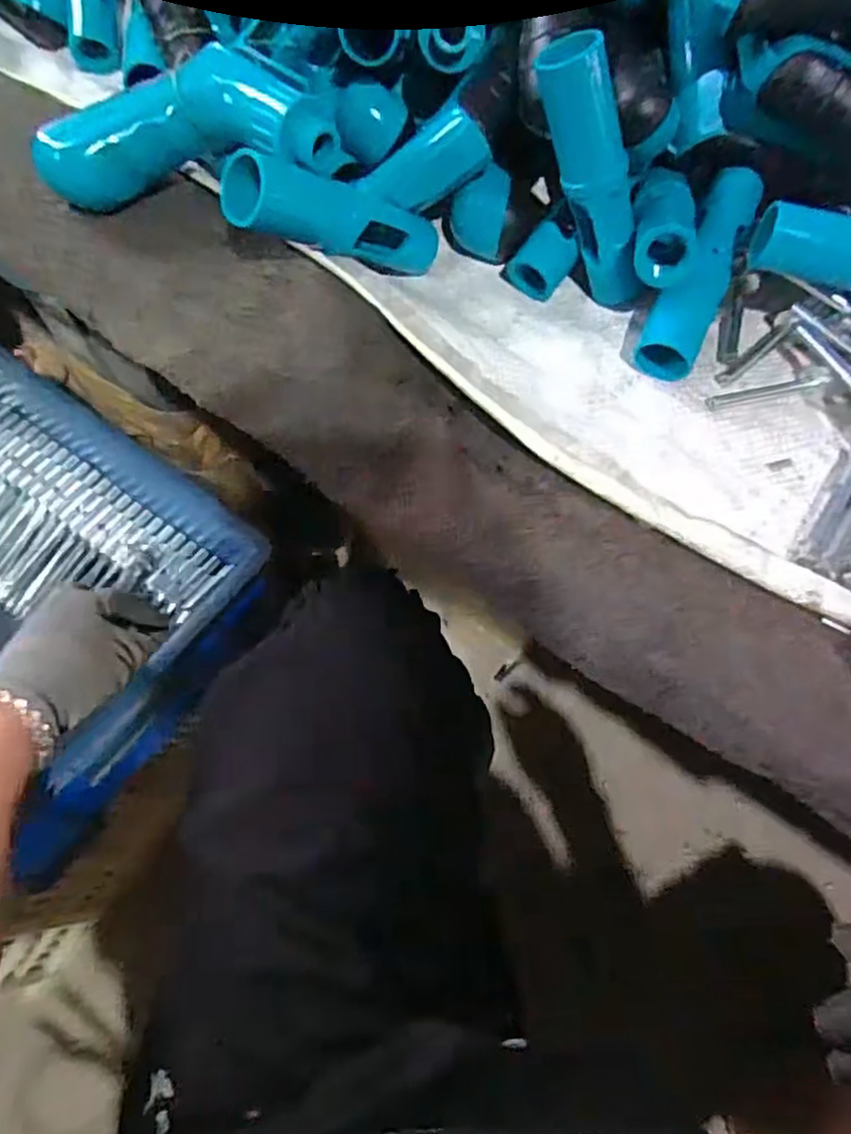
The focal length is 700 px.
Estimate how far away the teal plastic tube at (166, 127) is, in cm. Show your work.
Edge pixels: (32, 158), (324, 102)
Real size ~ 14.2 cm
Size in the image = sqrt((324 - 32)**2 + (158 - 102)**2) = 297 px
Depth = focal length * real size / size in the image = 700 * 14.2 / 297 = 33.5 cm
